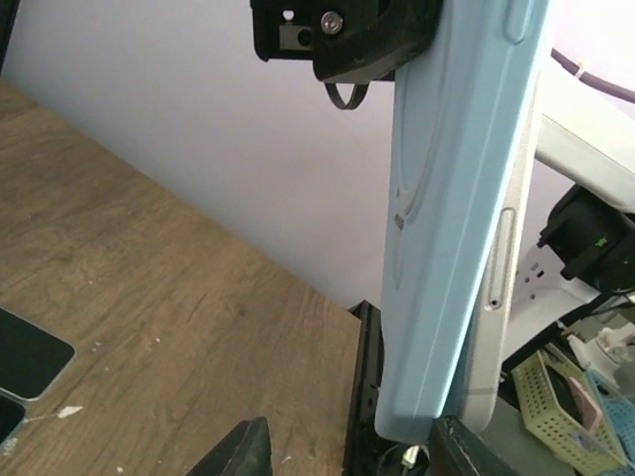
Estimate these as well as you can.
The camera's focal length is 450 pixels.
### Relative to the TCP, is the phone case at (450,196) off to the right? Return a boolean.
True

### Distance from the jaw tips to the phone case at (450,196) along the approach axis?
Along the tool axis, the phone case at (450,196) sits beyond the tool tip by 6 millimetres.

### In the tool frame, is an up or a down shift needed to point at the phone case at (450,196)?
In the gripper's frame, the vertical direction toward the phone case at (450,196) is up.

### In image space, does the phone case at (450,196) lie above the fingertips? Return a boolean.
True.

